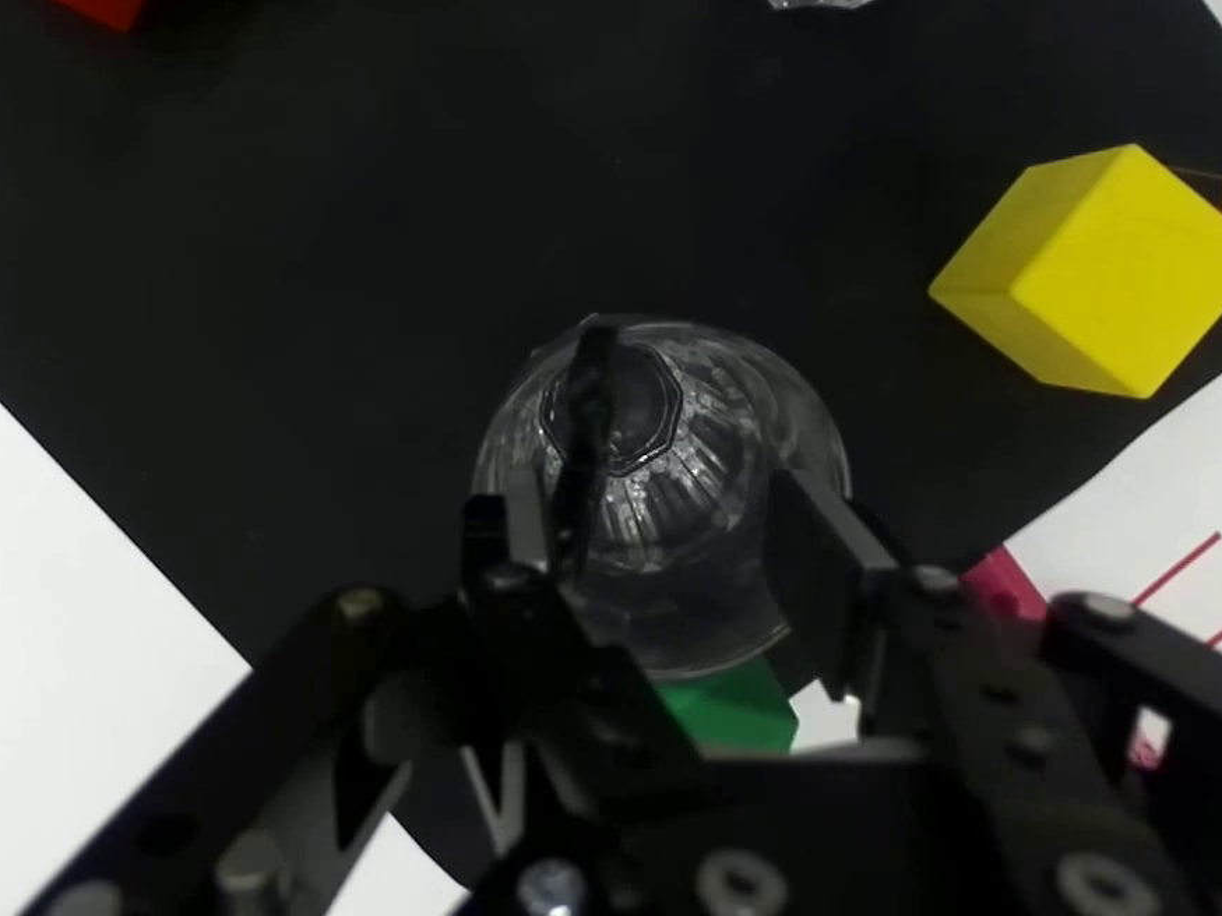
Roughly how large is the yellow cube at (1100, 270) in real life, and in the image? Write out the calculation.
Actual size ~ 6.5 cm
Opposite edges: (1022, 367), (1176, 177)
Size in pixels = sqrt((1176 - 1022)**2 + (367 - 177)**2) = 245 px
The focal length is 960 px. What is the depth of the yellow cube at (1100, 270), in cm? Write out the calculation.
Depth = focal length * actual size / size in pixels = 960 * 6.5 / 245 = 25.5 cm
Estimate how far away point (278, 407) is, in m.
0.33
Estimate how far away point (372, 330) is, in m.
0.32
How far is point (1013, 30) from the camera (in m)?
0.29
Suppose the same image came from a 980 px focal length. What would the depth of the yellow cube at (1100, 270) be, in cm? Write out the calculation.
Depth = focal length * actual size / size in pixels = 980 * 6.5 / 245 = 26.0 cm
